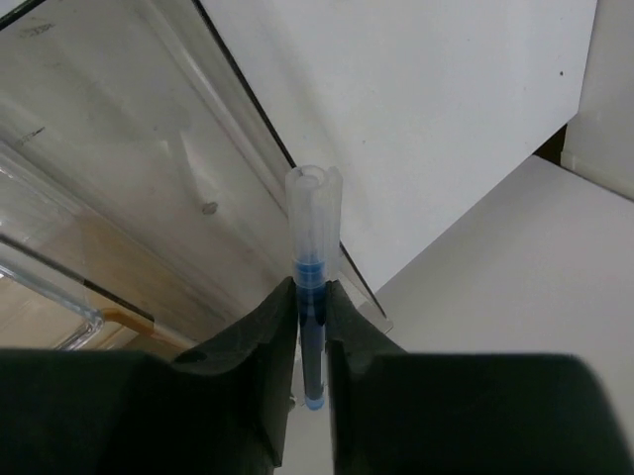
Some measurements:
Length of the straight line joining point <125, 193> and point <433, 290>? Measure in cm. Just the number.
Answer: 30.5
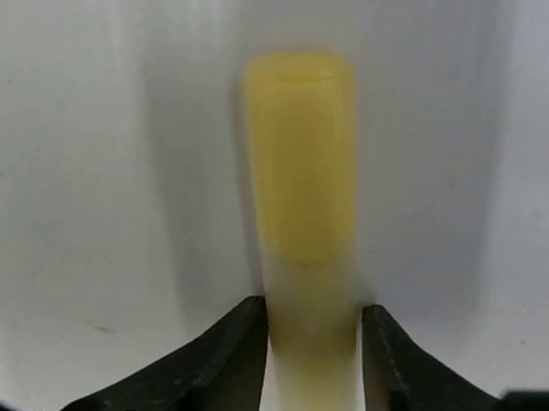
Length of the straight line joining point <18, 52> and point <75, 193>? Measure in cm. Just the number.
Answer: 3.4
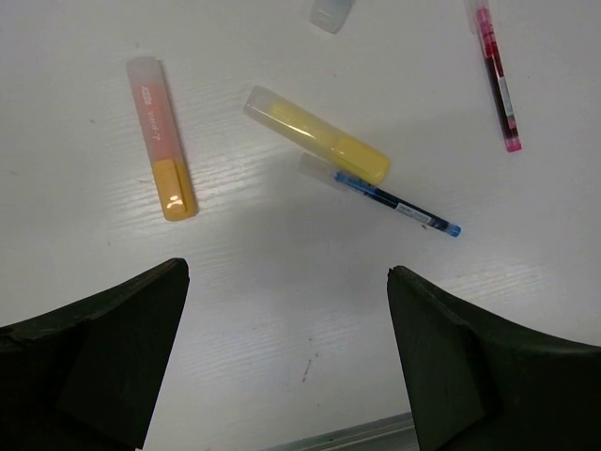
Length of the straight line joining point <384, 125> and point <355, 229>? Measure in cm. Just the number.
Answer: 8.4
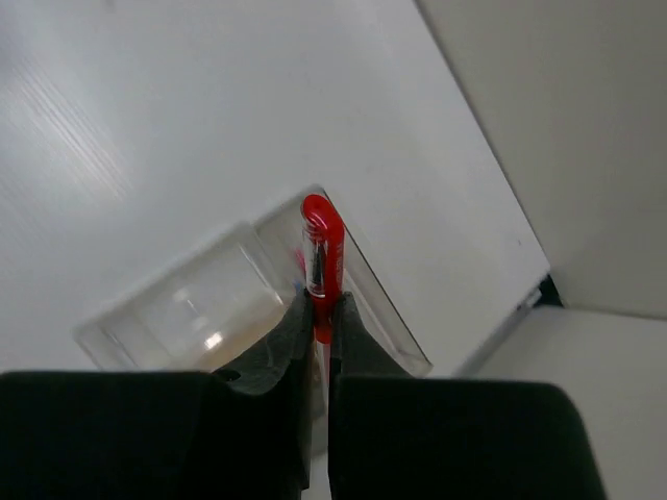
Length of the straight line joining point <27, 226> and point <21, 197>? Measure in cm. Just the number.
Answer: 2.5
